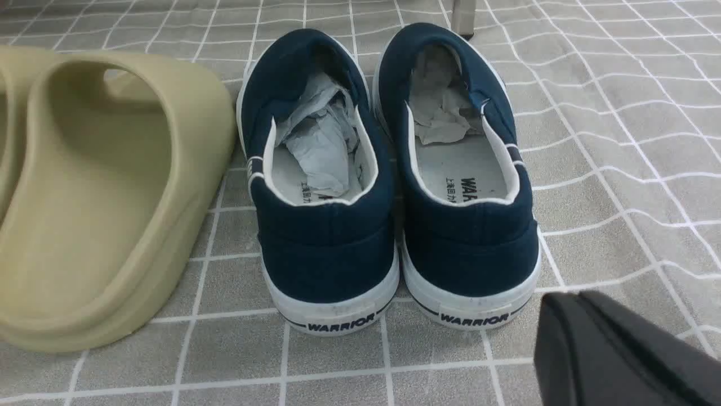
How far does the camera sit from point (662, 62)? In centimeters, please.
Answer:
43.6
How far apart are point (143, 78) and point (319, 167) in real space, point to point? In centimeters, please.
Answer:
11.7
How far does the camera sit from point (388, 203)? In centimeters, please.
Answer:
23.1
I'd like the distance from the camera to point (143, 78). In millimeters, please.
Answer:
303
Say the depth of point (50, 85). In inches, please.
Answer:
12.2
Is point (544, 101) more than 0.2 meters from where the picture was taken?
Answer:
Yes
